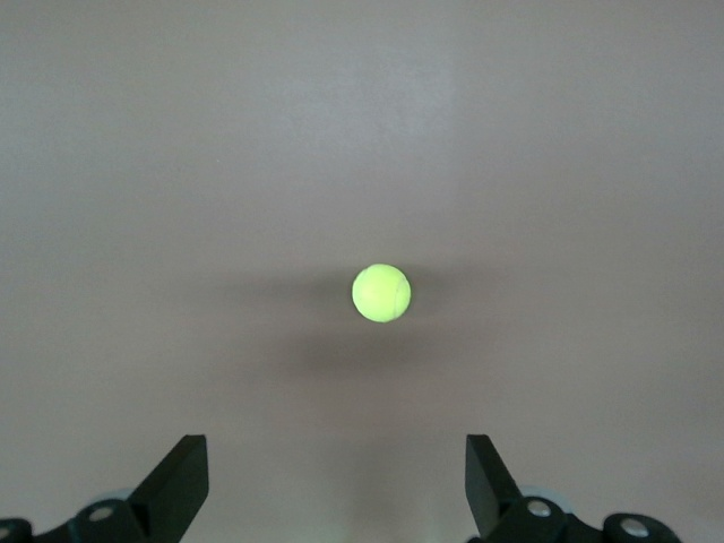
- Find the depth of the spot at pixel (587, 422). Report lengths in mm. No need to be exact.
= 571
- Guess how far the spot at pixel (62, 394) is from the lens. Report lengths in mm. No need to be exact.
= 562
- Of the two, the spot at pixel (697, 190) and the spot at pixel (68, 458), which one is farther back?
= spot at pixel (68, 458)
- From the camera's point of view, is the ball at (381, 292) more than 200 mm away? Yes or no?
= Yes
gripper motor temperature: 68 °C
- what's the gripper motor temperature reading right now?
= 68 °C
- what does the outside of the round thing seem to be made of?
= it looks like fuzzy felt.
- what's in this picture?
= a bright yellow-green tennis ball sits on a plain grey surface, with two black gripper fingers at the bottom of the view.
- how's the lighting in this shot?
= soft and diffuse, with faint shadows
